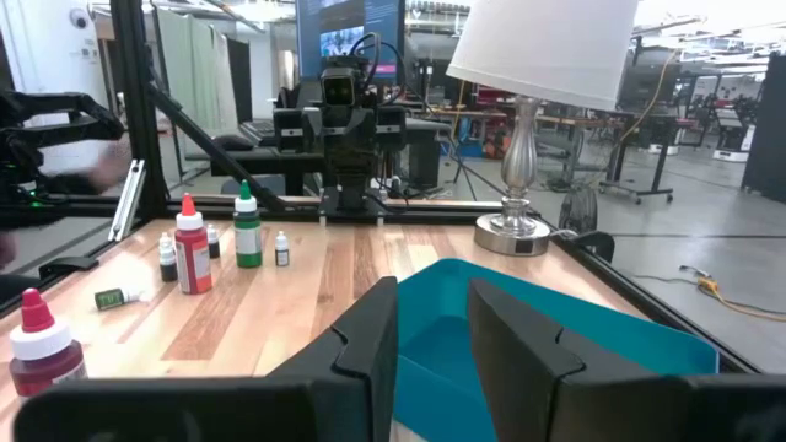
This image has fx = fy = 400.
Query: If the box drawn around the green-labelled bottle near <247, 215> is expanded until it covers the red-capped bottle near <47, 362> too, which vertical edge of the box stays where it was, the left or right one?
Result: right
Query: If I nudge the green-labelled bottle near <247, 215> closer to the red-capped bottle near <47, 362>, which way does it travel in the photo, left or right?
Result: left
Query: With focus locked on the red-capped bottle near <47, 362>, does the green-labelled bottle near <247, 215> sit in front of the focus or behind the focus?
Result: behind the focus
